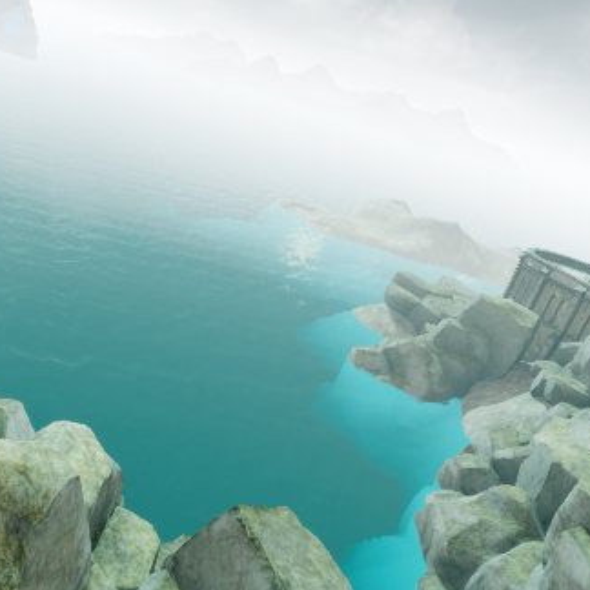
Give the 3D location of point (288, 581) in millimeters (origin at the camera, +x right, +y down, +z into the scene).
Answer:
(-336, 6940, 15420)

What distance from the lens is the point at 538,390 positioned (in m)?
46.8

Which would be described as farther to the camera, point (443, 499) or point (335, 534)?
point (335, 534)

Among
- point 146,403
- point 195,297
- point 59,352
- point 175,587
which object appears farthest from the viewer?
point 195,297

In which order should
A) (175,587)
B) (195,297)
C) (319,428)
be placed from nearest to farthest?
(175,587) → (319,428) → (195,297)

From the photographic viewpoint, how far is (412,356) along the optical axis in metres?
49.5

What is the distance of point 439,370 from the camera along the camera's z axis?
163ft

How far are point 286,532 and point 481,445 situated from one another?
26094mm

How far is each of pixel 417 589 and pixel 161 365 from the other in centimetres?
3693

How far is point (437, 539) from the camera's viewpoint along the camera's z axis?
102 ft

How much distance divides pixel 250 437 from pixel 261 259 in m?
28.8

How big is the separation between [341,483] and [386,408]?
6.61 m

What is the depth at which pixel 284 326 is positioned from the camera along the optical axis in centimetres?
6480

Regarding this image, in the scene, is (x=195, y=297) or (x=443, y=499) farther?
(x=195, y=297)

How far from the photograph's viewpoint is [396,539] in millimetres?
33952

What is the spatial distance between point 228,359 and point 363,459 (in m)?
20.2

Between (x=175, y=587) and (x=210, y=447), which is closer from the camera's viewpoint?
(x=175, y=587)

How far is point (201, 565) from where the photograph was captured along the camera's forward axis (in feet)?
52.6

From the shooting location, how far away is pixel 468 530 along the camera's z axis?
3102 centimetres

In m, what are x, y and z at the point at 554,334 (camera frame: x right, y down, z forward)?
(21.13, 2.90, 55.33)

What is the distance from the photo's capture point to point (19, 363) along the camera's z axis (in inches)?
1645

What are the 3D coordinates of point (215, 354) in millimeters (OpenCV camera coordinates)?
(-8742, 6157, 62424)

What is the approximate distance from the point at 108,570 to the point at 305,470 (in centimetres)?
3398
